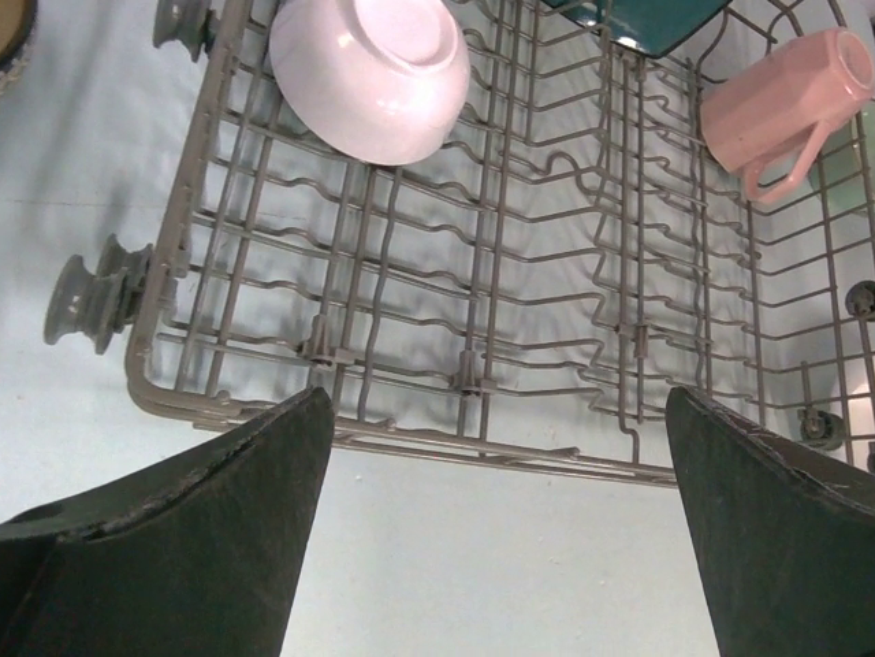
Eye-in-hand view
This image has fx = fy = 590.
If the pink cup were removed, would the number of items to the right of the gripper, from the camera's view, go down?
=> yes
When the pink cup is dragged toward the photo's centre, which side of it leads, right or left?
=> left
